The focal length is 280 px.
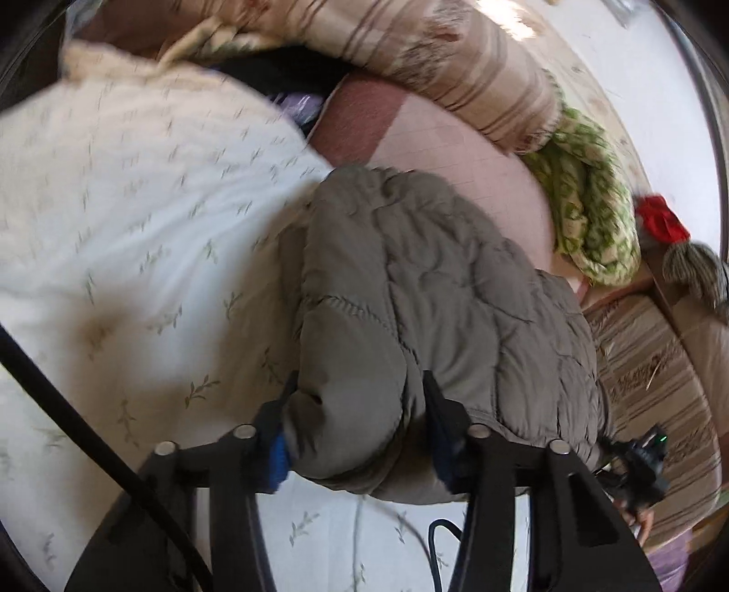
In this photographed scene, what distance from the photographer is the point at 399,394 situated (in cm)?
10.7

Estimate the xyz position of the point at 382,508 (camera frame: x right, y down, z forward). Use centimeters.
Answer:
(1.4, 14.6, 16.2)

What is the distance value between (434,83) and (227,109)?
0.317 meters

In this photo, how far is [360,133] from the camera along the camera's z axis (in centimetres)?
38.0

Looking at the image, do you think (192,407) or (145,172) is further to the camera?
(145,172)

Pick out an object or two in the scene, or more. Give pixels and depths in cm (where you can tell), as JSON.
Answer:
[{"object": "pink sheet", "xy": [456, 151], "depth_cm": 40.2}, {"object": "red cloth", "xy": [659, 219]}, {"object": "striped beige bolster", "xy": [456, 59]}, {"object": "black cable", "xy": [69, 409]}, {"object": "green-and-cream patterned quilt", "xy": [587, 199], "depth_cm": 42.8}, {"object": "grey-brown quilted padded jacket", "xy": [436, 291]}]

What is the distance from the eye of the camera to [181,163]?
21.8cm

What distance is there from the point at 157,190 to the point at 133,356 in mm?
158

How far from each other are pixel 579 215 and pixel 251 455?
26.03 inches

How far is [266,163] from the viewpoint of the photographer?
0.292 metres

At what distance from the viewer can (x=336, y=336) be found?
111mm

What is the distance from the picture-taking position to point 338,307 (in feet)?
0.405

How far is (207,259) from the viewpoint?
19.0cm

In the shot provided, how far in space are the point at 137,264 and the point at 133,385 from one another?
0.088 m

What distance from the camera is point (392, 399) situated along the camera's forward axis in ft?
0.338

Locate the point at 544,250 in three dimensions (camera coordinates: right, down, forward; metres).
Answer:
(0.398, -0.119, 0.514)

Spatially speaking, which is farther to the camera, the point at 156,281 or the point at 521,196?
the point at 521,196

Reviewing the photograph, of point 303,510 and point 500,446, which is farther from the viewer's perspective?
point 303,510
